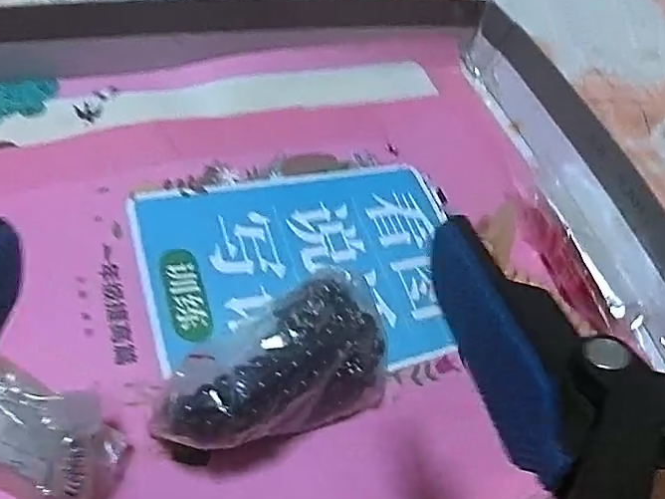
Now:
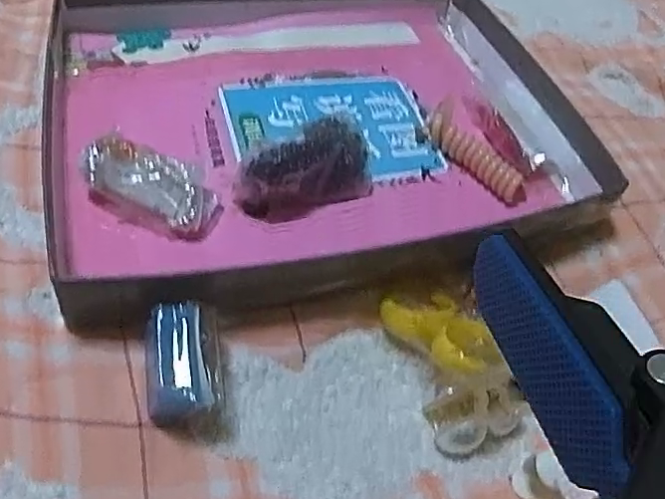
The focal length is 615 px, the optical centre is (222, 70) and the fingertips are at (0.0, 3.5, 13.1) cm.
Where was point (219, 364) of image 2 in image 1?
out of view
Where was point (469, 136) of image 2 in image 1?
[524, 270]
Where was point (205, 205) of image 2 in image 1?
[99, 461]
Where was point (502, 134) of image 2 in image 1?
[569, 263]
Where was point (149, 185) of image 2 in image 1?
[3, 426]
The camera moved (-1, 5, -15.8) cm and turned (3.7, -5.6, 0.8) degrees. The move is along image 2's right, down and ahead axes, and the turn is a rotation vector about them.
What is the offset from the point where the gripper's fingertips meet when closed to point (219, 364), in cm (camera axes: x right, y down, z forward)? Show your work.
Same point in image 1: out of view, so can't triangulate
Depth by eye ~ 22.6 cm
Right of the camera ~ -0.1 cm
Down from the camera ~ 11.7 cm
From the fingertips = (right, down, depth) - fingertips = (-0.1, 11.7, 22.6) - (0.0, 3.5, 13.1) = (-0.1, 8.2, 9.5) cm
Would the fingertips close on that exact spot? no
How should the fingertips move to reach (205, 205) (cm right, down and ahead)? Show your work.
Same point in image 1: (99, 461)
Lens distortion: too large to triangulate
Depth by eye ~ 29.2 cm
Right of the camera = (x - centre x) * depth / focal length = (205 - 222) * 29.2 / 615 = -0.8 cm
Down from the camera = (y - centre y) * depth / focal length = (205 - 70) * 29.2 / 615 = 6.4 cm
From the fingertips = (right, down, depth) - fingertips = (-0.8, 6.4, 29.2) - (0.0, 3.5, 13.1) = (-0.8, 2.9, 16.1) cm
Would the fingertips close on that exact spot? no
